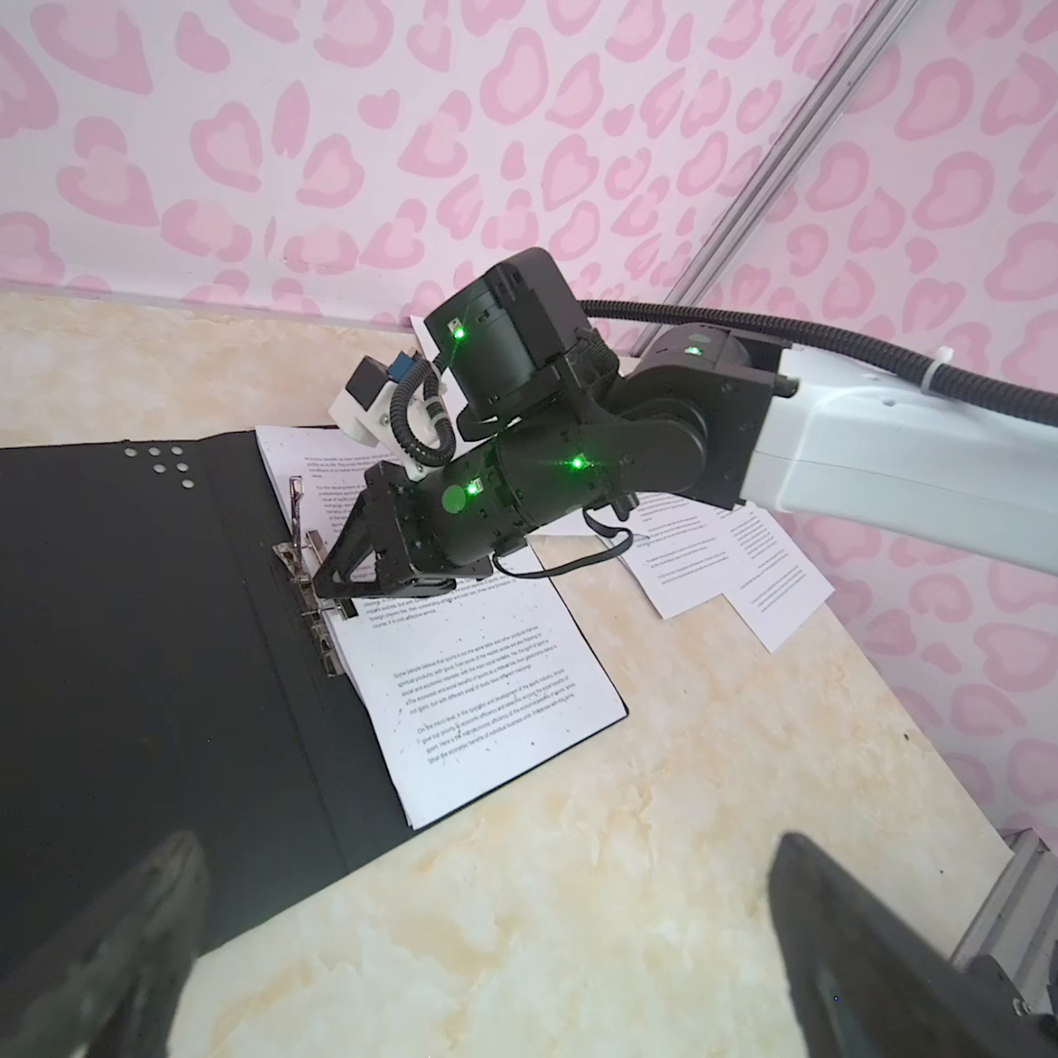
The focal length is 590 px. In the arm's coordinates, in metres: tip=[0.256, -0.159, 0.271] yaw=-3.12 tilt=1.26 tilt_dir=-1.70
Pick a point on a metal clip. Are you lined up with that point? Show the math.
Metal clip: pixel (288, 553)
Going straight down, the gripper lands at: (226, 1043)
Offset right in the image ≈ -0.029 m, ignoring height (the point only appears right of the landing spot because of the viewpoint)
Offset up in the image ≈ 0.256 m
Image right, in the arm's axes = (cos(yaw), sin(yaw)) = (cos(-3.12), sin(-3.12)) = (-1.000, -0.022)
Image up, in the arm's axes = (-sin(yaw), cos(yaw)) = (0.022, -1.000)
Move = offset right × image right + offset up × image up = -0.029 × (-1.000, -0.022) + 0.256 × (0.022, -1.000) = (0.035, -0.255) m
Target = tip + move = (0.256, -0.159) + (0.035, -0.255) = (0.291, -0.414) m
Length of the move = √(0.035² + (-0.255)²) = 0.257 m
Lined up (within 0.02 m)? 0.257 ≥ 0.02, so no
